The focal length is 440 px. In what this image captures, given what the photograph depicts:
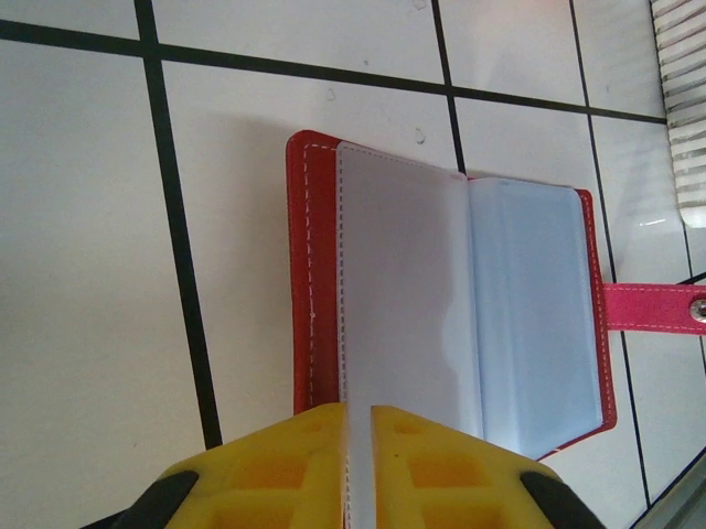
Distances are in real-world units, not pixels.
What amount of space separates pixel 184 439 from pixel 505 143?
151mm

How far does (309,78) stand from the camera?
0.401ft

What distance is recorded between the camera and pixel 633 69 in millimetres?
245

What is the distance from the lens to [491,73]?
0.557ft

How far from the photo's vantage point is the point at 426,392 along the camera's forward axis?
0.403 ft

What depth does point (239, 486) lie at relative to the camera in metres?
0.06

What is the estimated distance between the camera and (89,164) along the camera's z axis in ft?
0.30

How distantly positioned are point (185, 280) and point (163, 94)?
4.3cm

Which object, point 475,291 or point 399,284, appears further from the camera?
point 475,291

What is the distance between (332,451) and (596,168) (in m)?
0.20

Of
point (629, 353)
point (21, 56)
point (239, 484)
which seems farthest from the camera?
point (629, 353)

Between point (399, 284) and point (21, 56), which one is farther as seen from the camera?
point (399, 284)

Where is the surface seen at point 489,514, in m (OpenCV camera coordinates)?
(0.019, 0.033, 0.058)

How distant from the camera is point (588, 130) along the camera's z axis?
0.689ft

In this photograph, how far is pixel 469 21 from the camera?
16.5 cm

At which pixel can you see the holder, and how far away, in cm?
(463, 298), 13.9 cm

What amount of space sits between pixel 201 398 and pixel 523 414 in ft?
0.35

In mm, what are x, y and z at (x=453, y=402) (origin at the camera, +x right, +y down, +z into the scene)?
(31, 41, 132)
